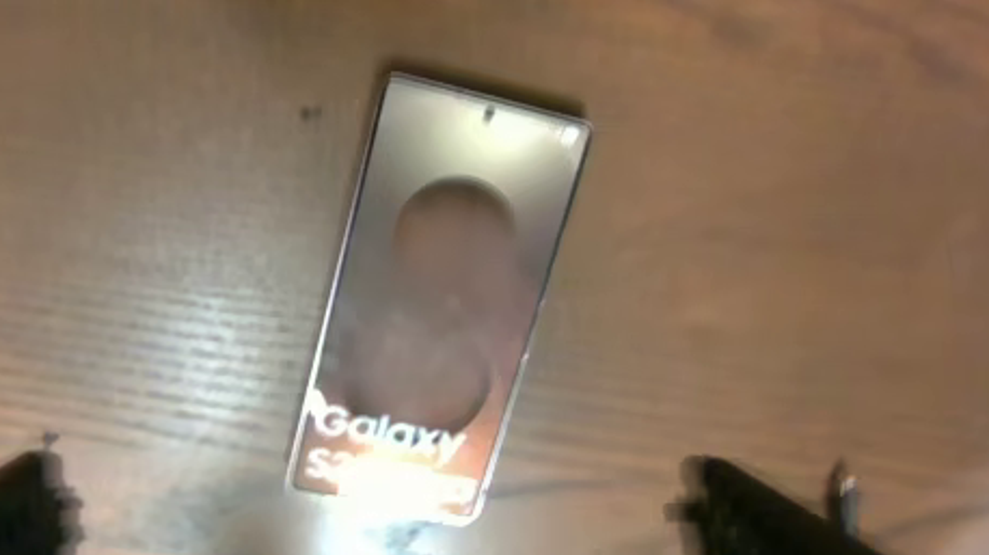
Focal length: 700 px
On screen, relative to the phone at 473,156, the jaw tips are lower.
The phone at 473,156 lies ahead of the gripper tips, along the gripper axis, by 165 millimeters.
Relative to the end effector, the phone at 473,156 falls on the right.
